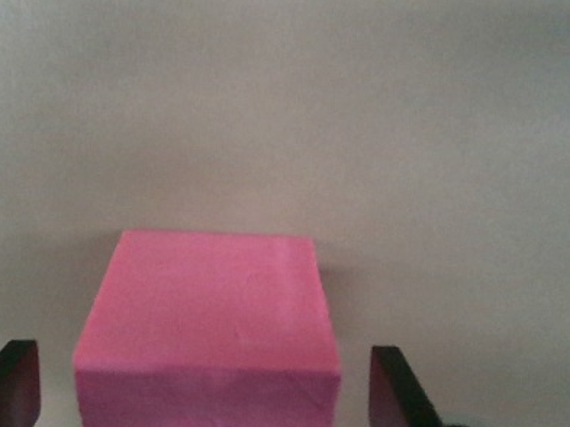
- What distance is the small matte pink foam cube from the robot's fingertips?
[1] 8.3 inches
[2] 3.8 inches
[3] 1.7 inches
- 3
